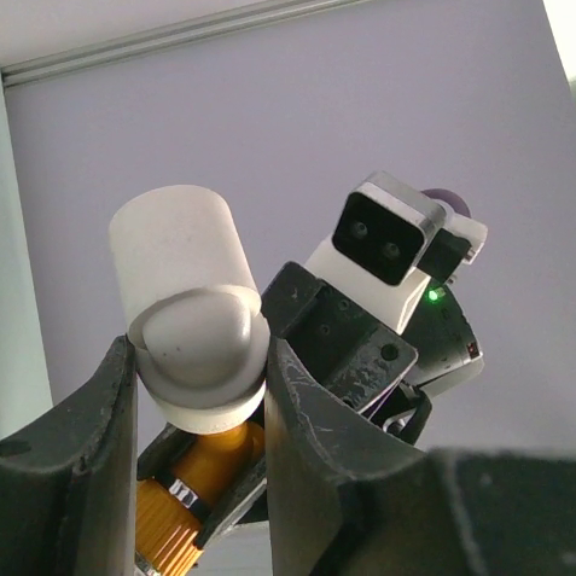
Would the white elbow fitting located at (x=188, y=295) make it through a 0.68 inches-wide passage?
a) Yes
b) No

b

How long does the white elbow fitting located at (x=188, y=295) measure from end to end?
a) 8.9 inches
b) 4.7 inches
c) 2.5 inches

c

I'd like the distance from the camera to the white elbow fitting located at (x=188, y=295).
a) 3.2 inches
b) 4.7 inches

b

